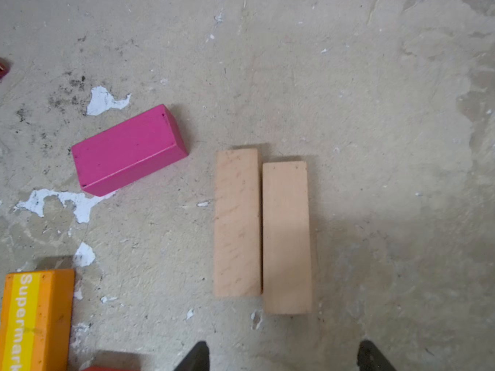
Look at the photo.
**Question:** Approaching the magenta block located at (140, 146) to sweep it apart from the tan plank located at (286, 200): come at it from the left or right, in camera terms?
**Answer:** right

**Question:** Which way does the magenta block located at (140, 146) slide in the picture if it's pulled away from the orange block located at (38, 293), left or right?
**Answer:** right

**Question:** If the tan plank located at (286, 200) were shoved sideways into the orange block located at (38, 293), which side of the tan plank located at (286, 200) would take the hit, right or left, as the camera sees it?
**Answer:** left

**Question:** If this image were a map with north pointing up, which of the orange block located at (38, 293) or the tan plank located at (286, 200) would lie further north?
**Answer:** the tan plank

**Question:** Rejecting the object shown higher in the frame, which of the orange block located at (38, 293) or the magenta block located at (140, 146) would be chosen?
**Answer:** the orange block

